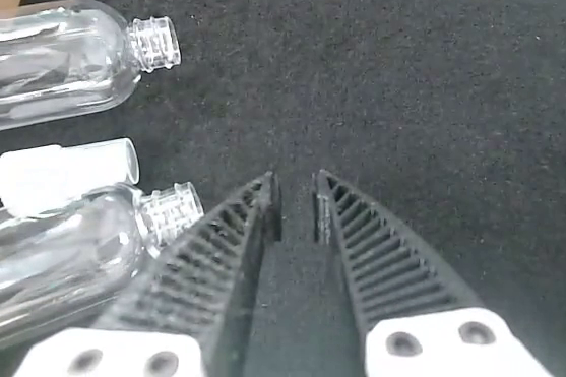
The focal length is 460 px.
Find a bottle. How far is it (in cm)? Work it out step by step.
Location: (73, 59)
Edge pixels: (72, 0), (94, 112)
Apparent size = sqrt((94 - 72)^2 + (112 - 0)^2) = 114 px
Physical size ≈ 4.0 cm
Depth = focal length * physical size / apparent size = 460 * 4.0 / 114 = 16.1 cm
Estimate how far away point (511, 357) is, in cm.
7.4
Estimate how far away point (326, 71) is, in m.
0.199
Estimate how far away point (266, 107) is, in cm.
19.1
